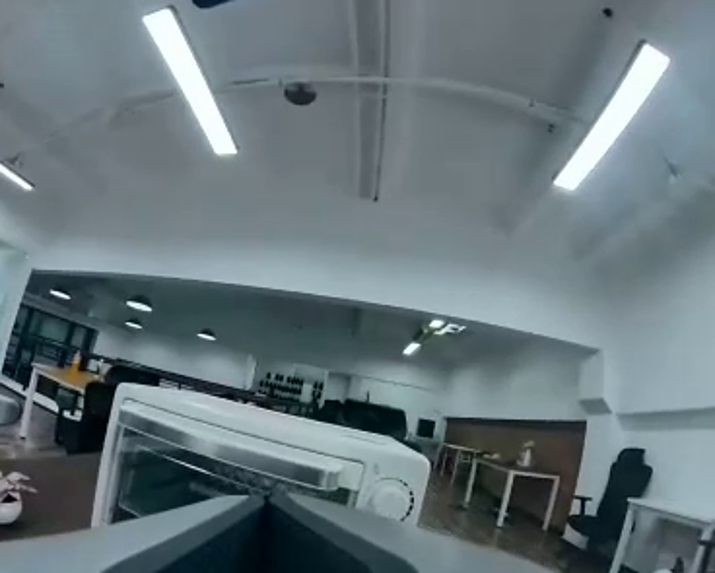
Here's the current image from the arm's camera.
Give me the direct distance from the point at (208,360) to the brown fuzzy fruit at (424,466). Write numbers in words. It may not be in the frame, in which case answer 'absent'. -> absent
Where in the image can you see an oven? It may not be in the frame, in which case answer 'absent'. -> (247,451)
